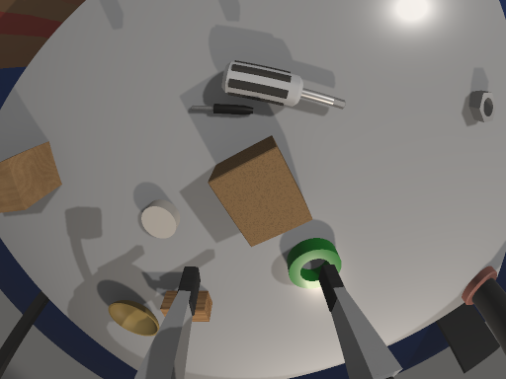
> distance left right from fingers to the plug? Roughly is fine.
Should be 22 mm to the left.
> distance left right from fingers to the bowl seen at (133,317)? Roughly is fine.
Should be 181 mm to the left.
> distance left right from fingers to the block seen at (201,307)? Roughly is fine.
Should be 60 mm to the left.
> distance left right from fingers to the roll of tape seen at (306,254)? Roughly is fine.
Should be 50 mm to the right.
